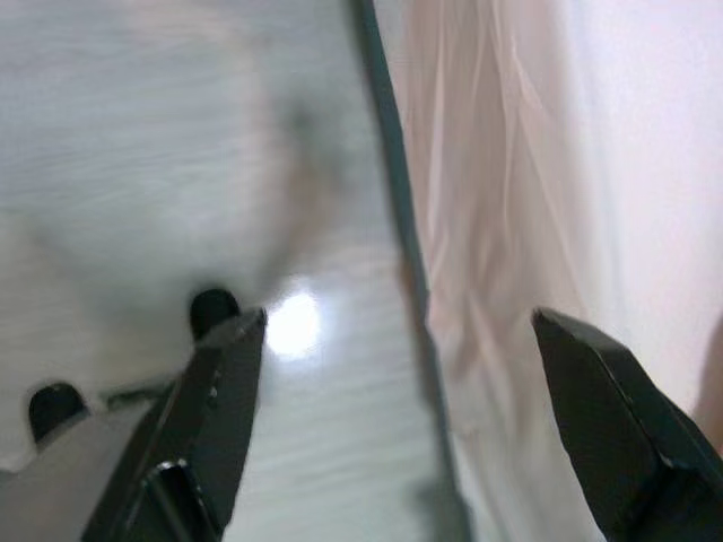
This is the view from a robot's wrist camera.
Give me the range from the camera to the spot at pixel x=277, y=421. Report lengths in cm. 65.4 centimetres
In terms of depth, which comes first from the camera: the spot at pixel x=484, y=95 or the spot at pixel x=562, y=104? The spot at pixel x=562, y=104
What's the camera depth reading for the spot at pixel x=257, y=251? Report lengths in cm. 62.7 centimetres
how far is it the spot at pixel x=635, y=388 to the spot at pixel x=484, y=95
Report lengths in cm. 22.5 centimetres
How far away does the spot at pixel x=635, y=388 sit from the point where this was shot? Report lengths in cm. 7.8 centimetres
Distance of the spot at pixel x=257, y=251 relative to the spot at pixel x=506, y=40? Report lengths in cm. 45.8 centimetres
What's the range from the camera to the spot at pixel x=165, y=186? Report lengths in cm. 60.5 centimetres
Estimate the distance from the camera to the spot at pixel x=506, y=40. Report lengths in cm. 23.7 centimetres
